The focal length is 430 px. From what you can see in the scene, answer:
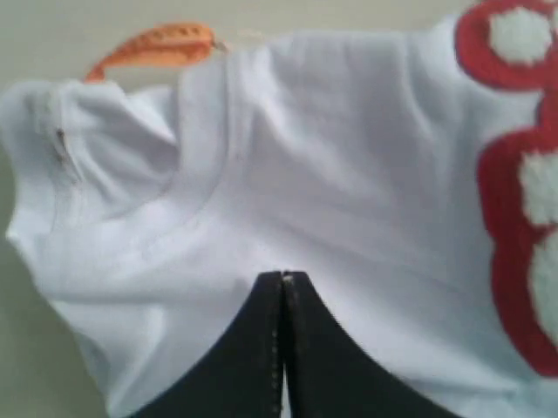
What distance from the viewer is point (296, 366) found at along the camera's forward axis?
73 mm

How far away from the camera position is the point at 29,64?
20.8 cm

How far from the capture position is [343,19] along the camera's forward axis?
0.206m

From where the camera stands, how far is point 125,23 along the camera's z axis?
0.211m

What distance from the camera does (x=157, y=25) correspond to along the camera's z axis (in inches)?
8.27

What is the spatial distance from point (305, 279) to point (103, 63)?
15.7cm

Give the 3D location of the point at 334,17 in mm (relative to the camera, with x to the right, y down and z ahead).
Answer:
(27, -82, 206)

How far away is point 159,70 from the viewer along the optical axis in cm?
20.6

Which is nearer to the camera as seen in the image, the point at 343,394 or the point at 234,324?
the point at 343,394

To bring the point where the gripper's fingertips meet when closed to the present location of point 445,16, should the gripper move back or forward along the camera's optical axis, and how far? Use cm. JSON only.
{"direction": "forward", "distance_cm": 7.9}

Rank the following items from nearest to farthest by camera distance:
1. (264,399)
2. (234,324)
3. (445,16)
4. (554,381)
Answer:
(264,399)
(234,324)
(554,381)
(445,16)

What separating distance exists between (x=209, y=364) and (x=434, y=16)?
192 millimetres

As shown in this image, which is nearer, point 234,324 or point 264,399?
point 264,399

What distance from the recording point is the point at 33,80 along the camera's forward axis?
0.676 ft

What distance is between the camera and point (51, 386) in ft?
0.576

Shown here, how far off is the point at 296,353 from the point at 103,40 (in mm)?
188

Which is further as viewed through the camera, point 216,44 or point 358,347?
point 216,44

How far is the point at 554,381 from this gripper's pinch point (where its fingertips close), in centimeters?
11.6

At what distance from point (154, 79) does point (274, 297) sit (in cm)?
14.3

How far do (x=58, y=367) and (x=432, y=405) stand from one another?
0.166 metres

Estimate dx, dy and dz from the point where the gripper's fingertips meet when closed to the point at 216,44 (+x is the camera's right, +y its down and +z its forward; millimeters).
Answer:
(-31, -101, 87)

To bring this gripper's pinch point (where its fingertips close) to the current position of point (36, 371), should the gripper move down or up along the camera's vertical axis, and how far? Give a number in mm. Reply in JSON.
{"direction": "down", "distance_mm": 42}

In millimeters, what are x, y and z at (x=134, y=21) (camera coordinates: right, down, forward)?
(-70, -82, 211)

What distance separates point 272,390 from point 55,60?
0.201m

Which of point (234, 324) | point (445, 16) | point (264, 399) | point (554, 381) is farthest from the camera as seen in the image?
point (445, 16)

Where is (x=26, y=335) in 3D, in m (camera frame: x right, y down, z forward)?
(-0.104, 0.061, 0.180)

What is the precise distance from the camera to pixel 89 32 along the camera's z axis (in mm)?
211
